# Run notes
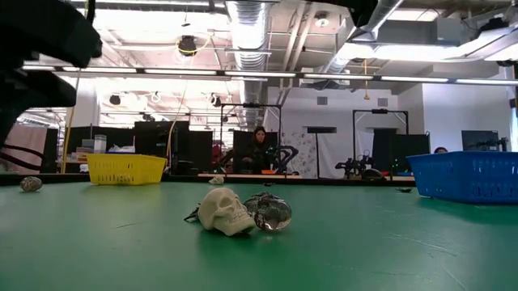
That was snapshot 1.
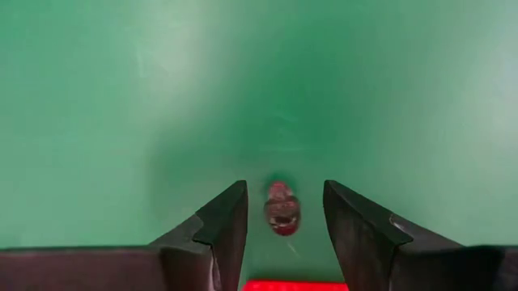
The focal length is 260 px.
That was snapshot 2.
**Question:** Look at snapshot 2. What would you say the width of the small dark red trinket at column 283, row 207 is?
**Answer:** About 1.6 cm

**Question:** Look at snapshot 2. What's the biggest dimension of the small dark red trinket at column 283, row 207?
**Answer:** About 2.4 cm

